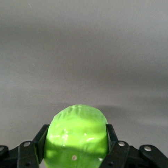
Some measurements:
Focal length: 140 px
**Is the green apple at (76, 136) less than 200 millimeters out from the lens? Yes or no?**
Yes

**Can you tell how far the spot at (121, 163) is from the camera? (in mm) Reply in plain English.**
It's about 84 millimeters away.

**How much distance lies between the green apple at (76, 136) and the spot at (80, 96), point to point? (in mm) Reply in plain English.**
Somewhere around 108 millimeters.

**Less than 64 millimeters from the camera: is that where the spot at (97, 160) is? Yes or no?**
No

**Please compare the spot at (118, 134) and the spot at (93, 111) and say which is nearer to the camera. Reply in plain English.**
The spot at (93, 111) is nearer the lens.

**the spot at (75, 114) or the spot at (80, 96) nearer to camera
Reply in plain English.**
I'd say the spot at (75, 114).

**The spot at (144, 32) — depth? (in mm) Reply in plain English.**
Close to 215 millimeters.

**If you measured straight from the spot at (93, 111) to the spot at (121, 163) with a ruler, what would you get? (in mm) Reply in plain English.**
That's roughly 65 millimeters.

